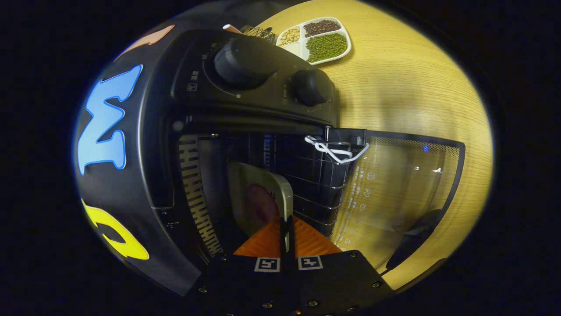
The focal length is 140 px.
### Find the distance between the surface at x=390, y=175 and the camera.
11.2cm

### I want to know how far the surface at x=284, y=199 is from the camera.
12.9cm

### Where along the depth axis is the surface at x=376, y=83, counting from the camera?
11.8cm

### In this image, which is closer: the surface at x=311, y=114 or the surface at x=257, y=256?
the surface at x=257, y=256

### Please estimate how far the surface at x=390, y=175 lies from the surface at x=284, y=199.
11.3cm

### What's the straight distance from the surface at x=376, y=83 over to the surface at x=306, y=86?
11.1cm

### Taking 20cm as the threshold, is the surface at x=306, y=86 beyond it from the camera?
no

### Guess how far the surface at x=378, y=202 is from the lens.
12.4cm

